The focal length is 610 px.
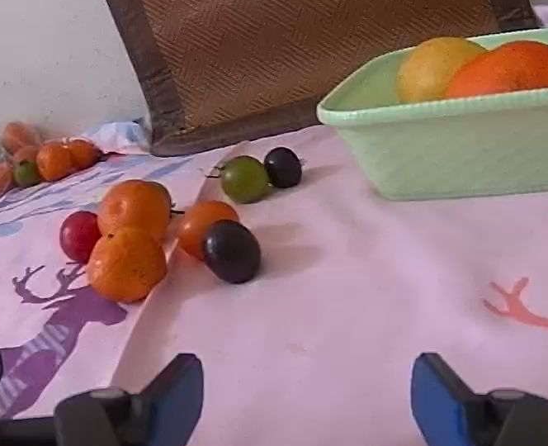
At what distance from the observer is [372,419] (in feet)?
0.599

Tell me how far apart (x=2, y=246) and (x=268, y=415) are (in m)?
0.310

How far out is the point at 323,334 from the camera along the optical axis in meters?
0.229

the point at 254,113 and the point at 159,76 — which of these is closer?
the point at 254,113

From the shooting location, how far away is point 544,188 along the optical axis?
0.277 meters

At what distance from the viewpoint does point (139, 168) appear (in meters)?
0.536

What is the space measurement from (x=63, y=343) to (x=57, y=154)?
1.206ft

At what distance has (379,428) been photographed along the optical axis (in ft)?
0.586

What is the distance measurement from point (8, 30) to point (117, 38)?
5.37 inches

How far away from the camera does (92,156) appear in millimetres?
620

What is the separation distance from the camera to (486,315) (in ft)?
0.688

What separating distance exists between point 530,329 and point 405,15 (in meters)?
0.420

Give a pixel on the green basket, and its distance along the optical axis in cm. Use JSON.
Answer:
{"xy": [490, 141], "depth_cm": 26.9}

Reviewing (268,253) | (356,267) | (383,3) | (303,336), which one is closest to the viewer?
(303,336)

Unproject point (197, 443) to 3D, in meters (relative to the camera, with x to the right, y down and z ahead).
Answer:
(-0.026, 0.073, 0.194)

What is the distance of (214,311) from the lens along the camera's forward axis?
0.264m

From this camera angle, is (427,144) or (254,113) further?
(254,113)

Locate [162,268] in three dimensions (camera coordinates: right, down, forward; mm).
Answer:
(-53, 21, 289)
